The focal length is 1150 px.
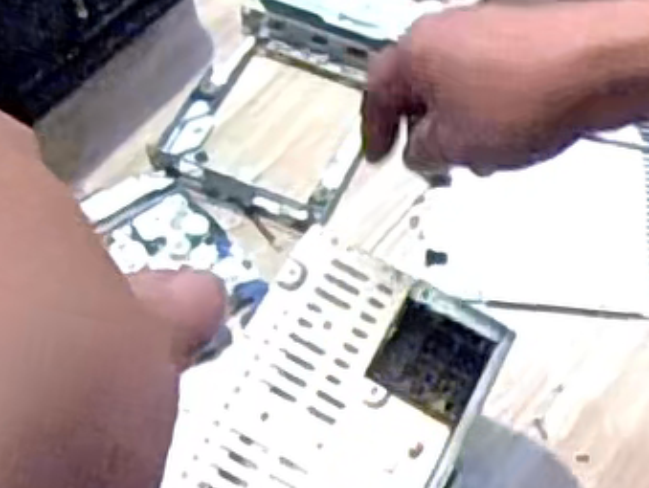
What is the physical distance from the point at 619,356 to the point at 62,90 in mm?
415

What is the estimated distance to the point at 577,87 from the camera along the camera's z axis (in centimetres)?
41.1

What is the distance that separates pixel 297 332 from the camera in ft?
1.60

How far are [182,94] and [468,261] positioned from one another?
0.24m

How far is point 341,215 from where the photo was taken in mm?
743

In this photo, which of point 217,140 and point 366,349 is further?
point 217,140

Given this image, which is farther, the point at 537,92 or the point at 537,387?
the point at 537,387

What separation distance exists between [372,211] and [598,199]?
0.15 m

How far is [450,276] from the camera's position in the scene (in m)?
0.73

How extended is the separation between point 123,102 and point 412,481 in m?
0.43

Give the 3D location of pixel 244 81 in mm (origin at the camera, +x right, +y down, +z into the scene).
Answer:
(-58, -116, 819)

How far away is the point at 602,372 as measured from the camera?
69.7 centimetres

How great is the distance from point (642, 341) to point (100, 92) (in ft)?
1.32

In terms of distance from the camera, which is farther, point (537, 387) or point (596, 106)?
point (537, 387)

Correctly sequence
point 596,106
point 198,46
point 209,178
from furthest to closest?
point 198,46
point 209,178
point 596,106

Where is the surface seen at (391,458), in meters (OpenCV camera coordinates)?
(0.027, 0.087, 0.468)

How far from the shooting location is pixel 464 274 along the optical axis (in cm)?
72.8

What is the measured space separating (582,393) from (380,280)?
9.49 inches

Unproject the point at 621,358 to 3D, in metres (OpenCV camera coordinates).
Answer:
(0.182, 0.071, 0.702)

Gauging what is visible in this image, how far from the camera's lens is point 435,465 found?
467mm

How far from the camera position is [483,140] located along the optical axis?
44.1cm

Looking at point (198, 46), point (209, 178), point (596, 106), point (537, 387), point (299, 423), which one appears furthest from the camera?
point (198, 46)

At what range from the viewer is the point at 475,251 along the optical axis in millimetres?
737
